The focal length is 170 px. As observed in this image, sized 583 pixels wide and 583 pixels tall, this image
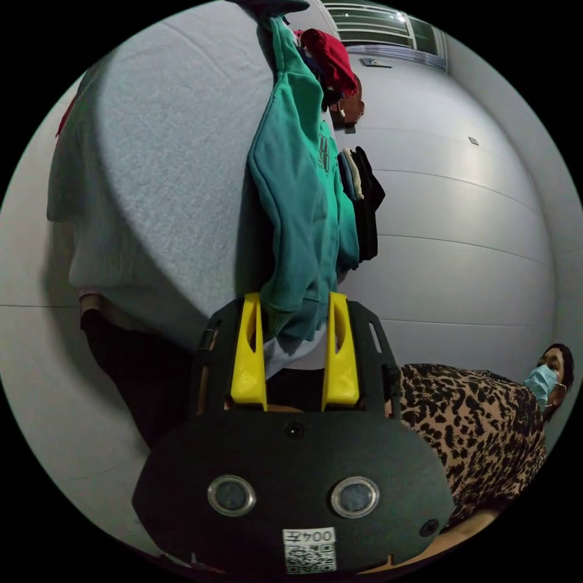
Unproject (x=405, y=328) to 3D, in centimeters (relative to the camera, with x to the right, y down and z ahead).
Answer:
(82.1, 22.9, 109.9)

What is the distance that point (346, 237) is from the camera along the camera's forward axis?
750mm

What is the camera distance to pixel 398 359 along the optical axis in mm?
1129

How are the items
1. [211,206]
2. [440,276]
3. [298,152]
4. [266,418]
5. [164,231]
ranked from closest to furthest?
1. [266,418]
2. [164,231]
3. [211,206]
4. [298,152]
5. [440,276]

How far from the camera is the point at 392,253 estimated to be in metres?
1.095

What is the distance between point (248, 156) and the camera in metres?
0.143

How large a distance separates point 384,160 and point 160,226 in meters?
1.674

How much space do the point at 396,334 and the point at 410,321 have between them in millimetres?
145

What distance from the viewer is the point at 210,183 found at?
0.356ft

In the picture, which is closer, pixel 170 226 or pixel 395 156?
pixel 170 226

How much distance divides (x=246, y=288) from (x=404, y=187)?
149.7 cm

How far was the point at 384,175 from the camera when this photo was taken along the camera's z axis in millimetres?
1049

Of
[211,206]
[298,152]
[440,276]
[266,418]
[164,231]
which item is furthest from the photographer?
[440,276]

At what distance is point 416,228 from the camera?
3.318 feet

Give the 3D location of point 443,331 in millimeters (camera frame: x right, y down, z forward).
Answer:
(1131, 259, 992)

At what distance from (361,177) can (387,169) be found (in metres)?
0.582

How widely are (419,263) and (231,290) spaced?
1326 millimetres

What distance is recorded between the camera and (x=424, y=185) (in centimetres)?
94.6

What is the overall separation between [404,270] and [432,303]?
0.333 meters

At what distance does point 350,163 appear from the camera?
760 millimetres

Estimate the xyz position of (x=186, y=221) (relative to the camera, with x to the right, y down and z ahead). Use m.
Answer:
(-0.074, -0.051, 0.096)

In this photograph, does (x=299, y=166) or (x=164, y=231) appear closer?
(x=164, y=231)

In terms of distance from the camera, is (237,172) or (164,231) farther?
(237,172)
